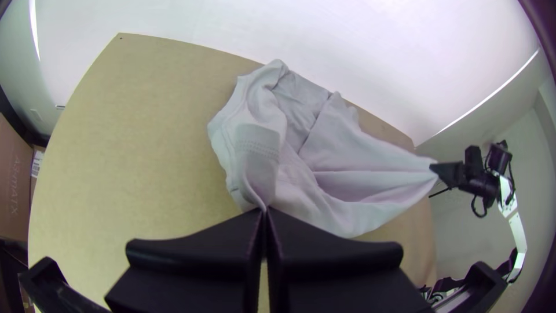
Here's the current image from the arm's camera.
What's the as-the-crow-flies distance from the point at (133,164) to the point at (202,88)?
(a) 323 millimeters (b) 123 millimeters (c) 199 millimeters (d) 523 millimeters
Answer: (c) 199 millimeters
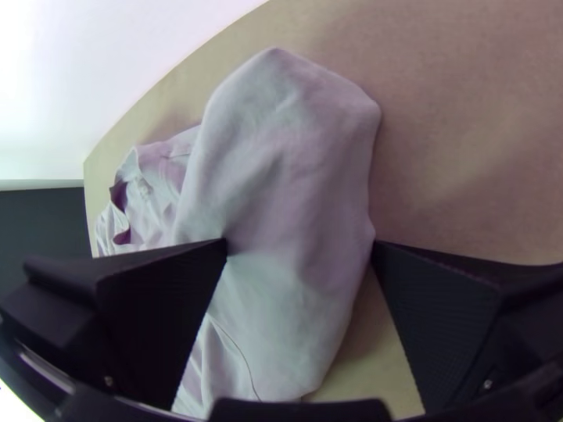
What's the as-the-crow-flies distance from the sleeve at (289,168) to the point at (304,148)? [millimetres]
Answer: 9 millimeters
